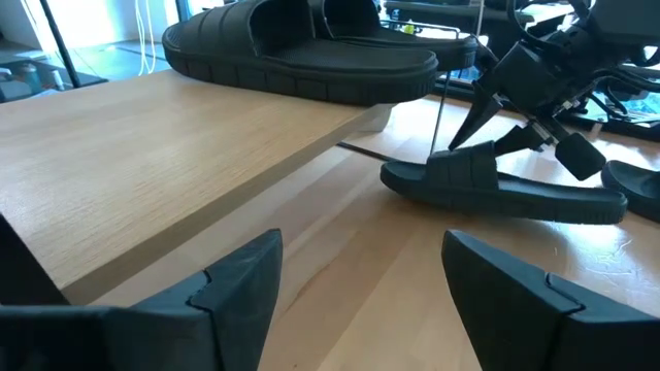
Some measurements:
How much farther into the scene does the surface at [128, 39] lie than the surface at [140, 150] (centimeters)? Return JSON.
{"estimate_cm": 354.1}
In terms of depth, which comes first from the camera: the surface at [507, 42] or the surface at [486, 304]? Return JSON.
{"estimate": "surface at [486, 304]"}
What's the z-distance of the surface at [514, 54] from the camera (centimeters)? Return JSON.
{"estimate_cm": 32.4}
